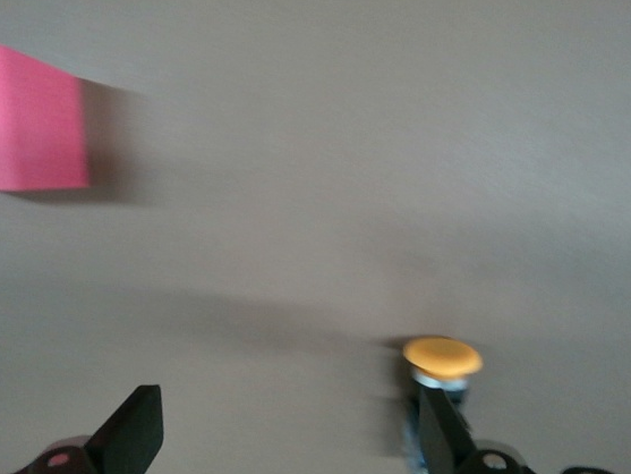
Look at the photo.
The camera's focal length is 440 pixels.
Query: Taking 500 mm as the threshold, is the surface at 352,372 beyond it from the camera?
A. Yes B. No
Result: B
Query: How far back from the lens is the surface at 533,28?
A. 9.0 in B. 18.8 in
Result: A
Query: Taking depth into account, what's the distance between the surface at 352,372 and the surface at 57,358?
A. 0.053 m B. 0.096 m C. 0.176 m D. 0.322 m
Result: C
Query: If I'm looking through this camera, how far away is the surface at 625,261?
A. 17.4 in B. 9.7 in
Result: B
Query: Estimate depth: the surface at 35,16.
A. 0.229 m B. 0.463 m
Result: A
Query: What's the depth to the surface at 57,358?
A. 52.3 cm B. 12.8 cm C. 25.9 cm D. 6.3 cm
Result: C
